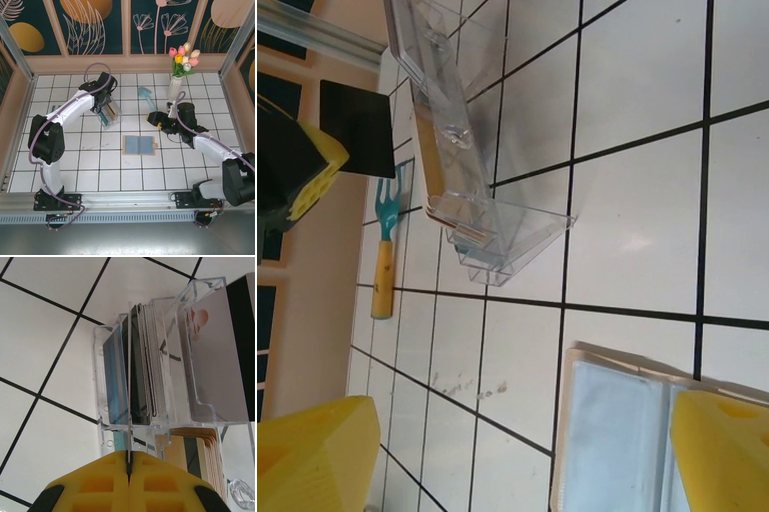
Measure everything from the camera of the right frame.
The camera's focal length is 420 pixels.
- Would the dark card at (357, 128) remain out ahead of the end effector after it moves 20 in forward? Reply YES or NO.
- NO.
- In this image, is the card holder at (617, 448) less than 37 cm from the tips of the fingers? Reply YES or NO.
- YES.
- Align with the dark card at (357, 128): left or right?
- Left.
